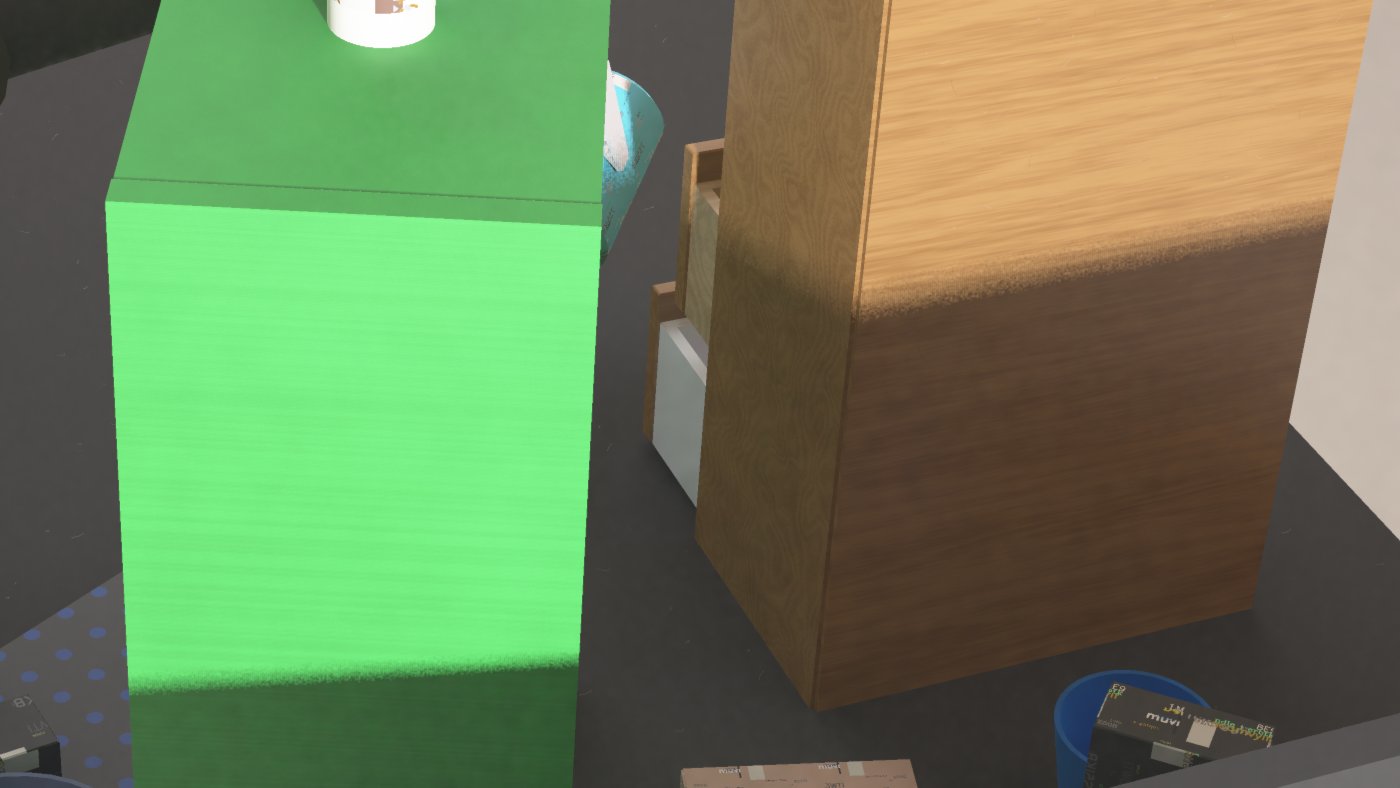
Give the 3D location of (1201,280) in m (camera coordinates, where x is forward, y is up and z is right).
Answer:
(1.880, 0.063, 0.279)

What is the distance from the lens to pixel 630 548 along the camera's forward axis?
2067 mm

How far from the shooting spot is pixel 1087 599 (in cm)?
199.2

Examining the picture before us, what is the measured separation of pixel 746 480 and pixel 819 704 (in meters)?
0.139

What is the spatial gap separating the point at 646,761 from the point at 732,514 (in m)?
0.178

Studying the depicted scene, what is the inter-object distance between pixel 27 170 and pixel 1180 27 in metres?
0.947

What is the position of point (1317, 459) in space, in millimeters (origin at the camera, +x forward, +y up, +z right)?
(2187, -42, 400)

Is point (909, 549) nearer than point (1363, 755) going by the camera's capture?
No

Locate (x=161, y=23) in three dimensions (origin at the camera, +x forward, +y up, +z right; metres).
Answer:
(1.325, 0.146, -0.211)

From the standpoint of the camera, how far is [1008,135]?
5.785 feet

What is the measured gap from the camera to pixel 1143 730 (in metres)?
1.694

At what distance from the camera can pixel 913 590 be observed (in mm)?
1928

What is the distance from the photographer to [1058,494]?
6.336 feet

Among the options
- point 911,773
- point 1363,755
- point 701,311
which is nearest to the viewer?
point 1363,755

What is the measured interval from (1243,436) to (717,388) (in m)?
0.309

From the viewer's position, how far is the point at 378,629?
4.371ft

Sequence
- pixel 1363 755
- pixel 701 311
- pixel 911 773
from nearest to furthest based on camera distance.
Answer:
1. pixel 1363 755
2. pixel 911 773
3. pixel 701 311

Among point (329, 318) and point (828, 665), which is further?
point (828, 665)

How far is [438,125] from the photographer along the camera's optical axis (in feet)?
4.184

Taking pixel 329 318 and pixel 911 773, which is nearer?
pixel 329 318

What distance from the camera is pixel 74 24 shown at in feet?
5.934

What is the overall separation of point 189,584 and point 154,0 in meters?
0.610

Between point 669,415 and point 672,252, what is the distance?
0.257 m
